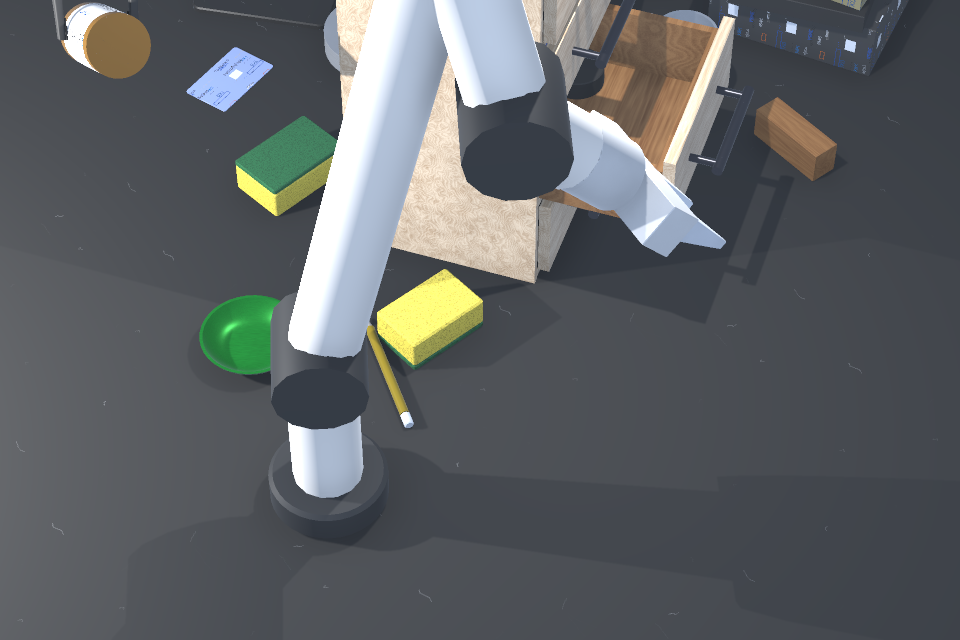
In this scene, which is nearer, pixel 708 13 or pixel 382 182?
pixel 382 182

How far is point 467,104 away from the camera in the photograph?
1.862 metres

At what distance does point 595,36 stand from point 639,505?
0.503m

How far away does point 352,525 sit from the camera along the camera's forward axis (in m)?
2.273

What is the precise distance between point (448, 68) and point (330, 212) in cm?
34.5

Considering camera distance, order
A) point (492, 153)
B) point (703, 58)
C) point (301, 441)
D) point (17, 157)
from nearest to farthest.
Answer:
point (492, 153) < point (301, 441) < point (703, 58) < point (17, 157)

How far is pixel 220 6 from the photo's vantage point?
274.5cm

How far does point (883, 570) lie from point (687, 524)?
0.183 metres

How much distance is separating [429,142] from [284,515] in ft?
1.277

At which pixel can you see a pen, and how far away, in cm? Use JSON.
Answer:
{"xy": [389, 376], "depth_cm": 239.8}

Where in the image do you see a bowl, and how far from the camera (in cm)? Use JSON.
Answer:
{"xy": [240, 334], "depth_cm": 244.0}

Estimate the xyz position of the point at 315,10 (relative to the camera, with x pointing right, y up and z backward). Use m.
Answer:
(-0.182, 0.342, -2.740)

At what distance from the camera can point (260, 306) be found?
244.9 cm

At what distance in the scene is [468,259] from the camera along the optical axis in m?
2.495

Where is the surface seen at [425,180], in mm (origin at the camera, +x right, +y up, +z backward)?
(-53, 137, -2428)

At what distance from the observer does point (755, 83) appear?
2676 millimetres

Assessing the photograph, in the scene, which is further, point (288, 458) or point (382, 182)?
point (288, 458)

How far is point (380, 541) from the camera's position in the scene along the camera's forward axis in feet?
7.487

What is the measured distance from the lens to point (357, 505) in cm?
226.5
